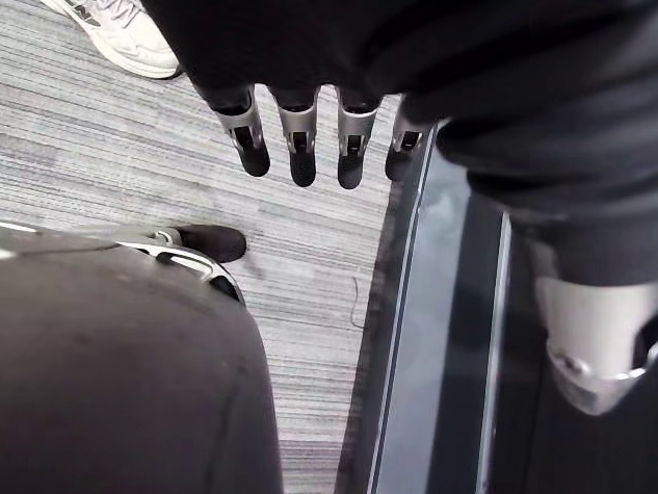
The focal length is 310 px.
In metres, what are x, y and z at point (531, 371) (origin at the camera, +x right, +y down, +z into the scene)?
(0.388, 0.238, 0.588)

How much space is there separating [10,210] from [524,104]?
683mm

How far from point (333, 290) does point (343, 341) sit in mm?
104

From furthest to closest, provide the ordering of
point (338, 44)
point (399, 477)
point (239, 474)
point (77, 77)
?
point (77, 77) > point (399, 477) > point (239, 474) > point (338, 44)

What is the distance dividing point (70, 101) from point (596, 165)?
0.690 metres

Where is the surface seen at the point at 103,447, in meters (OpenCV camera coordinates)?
(-0.049, 0.044, 0.069)

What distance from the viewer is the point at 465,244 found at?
0.573 meters

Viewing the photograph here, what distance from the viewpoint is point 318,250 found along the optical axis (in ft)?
2.052

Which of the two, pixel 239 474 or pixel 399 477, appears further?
pixel 399 477

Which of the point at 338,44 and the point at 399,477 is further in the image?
the point at 399,477

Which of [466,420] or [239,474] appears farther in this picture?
[466,420]

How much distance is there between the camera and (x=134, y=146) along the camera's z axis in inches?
21.56

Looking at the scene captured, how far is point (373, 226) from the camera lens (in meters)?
0.662

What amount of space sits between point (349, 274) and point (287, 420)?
0.986ft

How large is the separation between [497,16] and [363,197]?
609mm

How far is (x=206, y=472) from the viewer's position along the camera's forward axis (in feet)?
0.260

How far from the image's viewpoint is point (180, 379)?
100mm

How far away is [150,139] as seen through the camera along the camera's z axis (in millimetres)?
555

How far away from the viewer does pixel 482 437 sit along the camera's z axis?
21.47 inches

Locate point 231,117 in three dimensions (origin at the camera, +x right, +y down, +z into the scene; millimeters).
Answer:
(-44, -59, 146)

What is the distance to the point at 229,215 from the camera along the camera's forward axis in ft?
1.914

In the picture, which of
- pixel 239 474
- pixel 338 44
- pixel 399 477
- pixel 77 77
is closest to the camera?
pixel 338 44
